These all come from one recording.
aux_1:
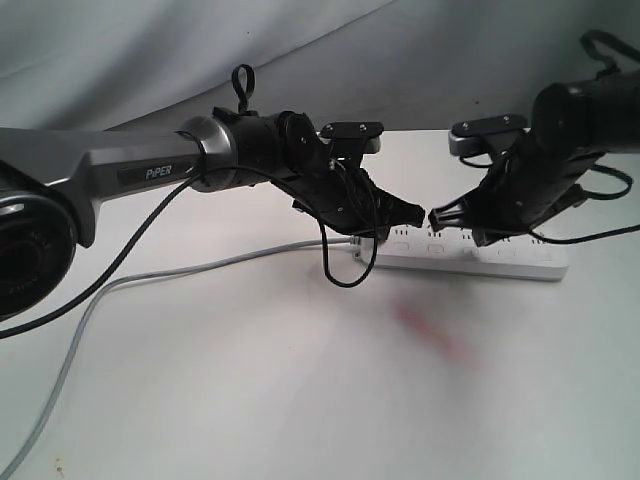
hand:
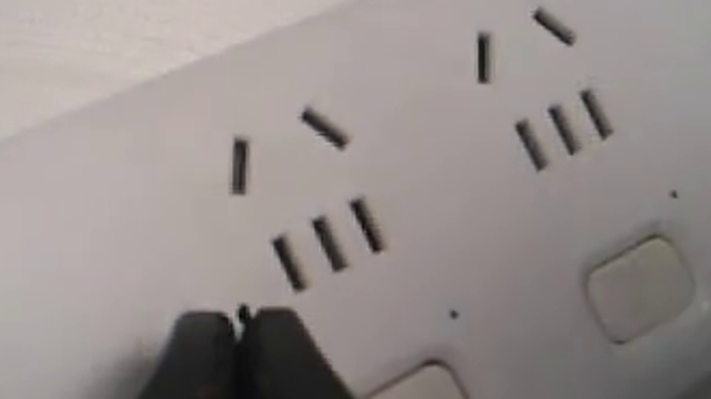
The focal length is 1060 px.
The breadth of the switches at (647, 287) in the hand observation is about 1.2 centimeters.
